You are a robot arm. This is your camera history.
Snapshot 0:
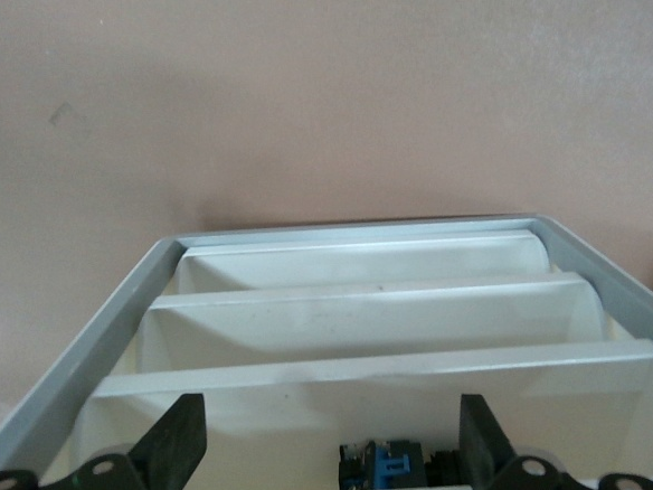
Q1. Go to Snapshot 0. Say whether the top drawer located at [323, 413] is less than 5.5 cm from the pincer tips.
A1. yes

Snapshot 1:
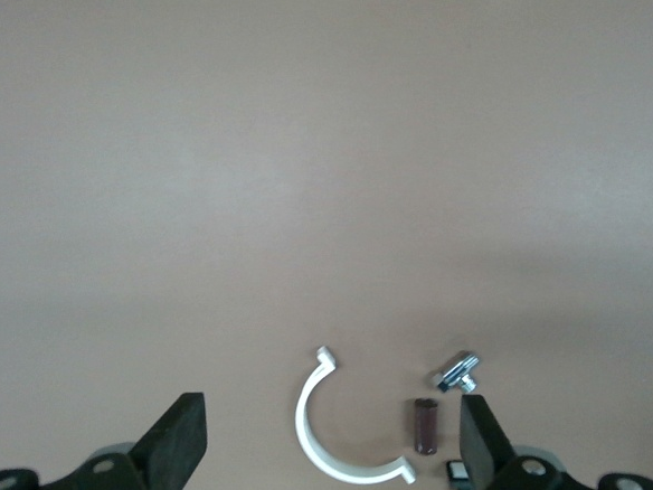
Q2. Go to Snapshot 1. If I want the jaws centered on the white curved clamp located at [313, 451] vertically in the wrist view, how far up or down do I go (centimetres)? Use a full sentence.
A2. Measured in the wrist cam image, the white curved clamp located at [313, 451]'s vertical distance from the end effector's aim line is 21.2 cm down.

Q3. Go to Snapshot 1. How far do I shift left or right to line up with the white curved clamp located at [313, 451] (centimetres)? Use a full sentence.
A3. The arm's lateral step to align the jaws with the white curved clamp located at [313, 451] is 4.8 cm to the left.

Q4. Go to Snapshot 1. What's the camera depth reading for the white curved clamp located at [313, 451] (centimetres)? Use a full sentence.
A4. The estimated depth of the white curved clamp located at [313, 451] from the camera is 53.5 cm.

